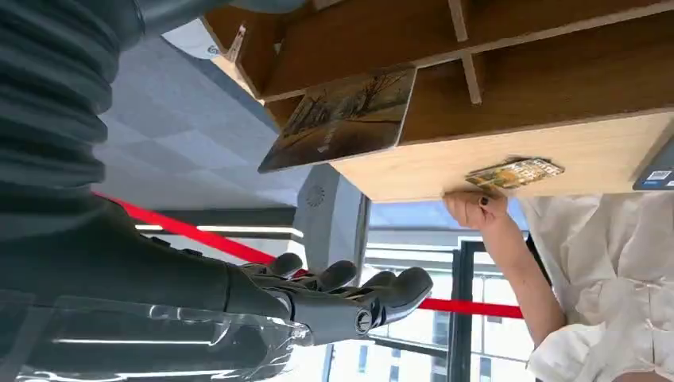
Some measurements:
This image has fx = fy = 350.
Query: Guess how far the spot at pixel (338, 75) is from the lens. Report lengths in centimetres.
Result: 15.9 cm
Query: Is the spot at pixel (620, 91) located more distant from the camera compared to the spot at pixel (244, 64)?
Result: nope
Query: The spot at pixel (579, 113) is how far from the camera? Report lengths in centimetres.
Result: 12.6 cm
Query: Calculate the distance from the spot at pixel (244, 64) to the spot at pixel (589, 78). Report lengths in centimetres.
Result: 15.0 cm
